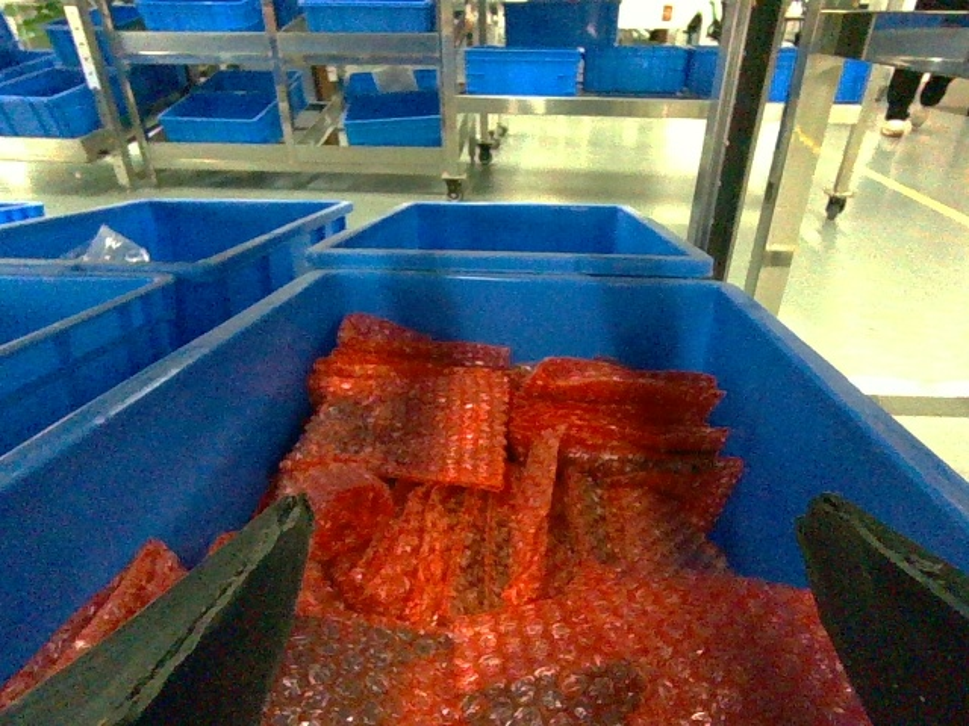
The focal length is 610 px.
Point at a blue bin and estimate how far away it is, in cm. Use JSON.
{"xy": [448, 238], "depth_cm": 92.9}
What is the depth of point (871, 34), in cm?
59.3
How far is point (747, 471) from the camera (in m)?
0.379
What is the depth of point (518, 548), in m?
0.300
